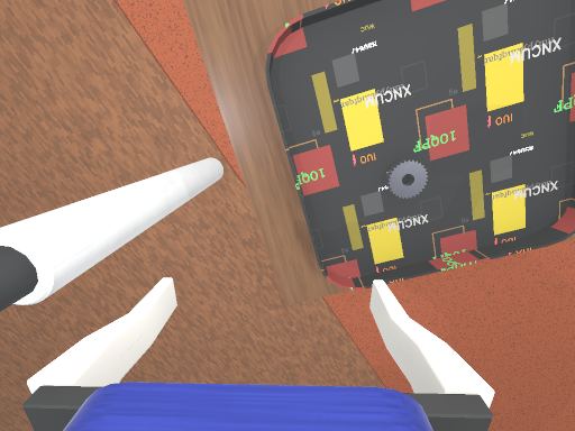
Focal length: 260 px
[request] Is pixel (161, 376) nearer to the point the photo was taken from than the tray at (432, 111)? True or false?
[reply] false
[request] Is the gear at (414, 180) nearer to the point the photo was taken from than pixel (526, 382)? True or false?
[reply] true
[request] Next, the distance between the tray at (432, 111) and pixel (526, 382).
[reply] The Euclidean distance from the tray at (432, 111) to pixel (526, 382) measures 37.6 cm.
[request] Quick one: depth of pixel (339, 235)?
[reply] Seen from the camera, pixel (339, 235) lies at a depth of 28.0 cm.
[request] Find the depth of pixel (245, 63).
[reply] Looking through the camera, pixel (245, 63) is about 23.4 cm away.
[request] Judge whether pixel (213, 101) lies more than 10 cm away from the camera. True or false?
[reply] true
